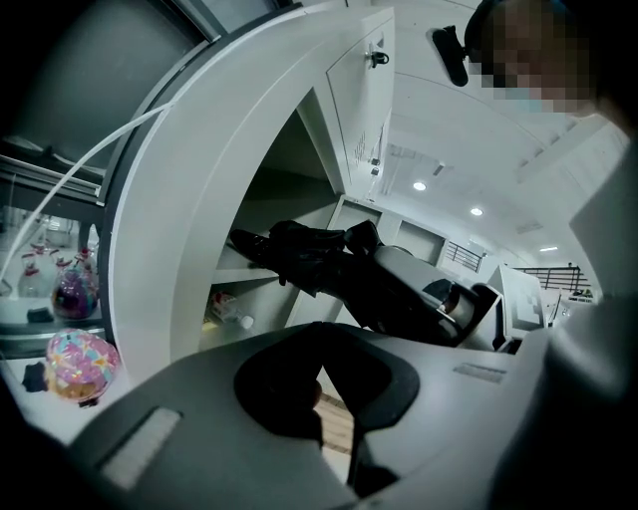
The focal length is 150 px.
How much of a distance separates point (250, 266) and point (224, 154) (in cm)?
17.5

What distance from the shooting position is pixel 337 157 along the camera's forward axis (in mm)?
205

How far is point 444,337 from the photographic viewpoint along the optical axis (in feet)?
0.309

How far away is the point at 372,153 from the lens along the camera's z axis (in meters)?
0.392

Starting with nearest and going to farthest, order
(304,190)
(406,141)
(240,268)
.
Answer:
(240,268) → (304,190) → (406,141)

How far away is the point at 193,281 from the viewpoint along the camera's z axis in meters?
0.082

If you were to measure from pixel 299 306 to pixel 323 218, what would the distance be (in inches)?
8.32

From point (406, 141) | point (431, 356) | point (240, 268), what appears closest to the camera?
point (431, 356)

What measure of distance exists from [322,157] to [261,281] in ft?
1.047

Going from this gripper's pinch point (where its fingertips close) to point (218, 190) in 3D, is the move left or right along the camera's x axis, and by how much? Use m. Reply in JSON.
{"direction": "left", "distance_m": 0.069}

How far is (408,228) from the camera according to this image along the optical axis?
0.285 m

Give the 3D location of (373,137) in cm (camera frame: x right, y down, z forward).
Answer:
(14.1, -30.8, 33.3)

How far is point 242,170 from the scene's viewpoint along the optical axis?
8.6cm

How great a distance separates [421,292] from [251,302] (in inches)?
15.55

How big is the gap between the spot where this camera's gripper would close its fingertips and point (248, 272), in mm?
152

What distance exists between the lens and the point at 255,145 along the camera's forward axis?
0.084m

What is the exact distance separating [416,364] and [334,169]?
0.264m

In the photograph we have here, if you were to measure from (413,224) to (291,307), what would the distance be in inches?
12.91

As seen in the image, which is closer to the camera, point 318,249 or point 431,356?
point 431,356

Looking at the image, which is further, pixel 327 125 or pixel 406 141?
pixel 406 141

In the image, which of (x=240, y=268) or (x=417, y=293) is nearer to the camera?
(x=417, y=293)

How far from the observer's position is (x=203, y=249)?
8.3cm

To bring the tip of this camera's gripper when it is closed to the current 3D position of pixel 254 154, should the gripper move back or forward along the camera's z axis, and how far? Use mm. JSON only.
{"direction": "back", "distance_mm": 22}

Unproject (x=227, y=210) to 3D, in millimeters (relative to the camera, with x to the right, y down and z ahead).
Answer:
(-61, -28, 89)

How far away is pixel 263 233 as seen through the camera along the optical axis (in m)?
0.391

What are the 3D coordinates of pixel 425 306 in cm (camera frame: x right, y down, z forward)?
(8.5, 4.3, 10.4)

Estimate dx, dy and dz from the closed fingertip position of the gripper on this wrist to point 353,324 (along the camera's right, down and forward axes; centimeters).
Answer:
(5.9, 9.3, 17.8)
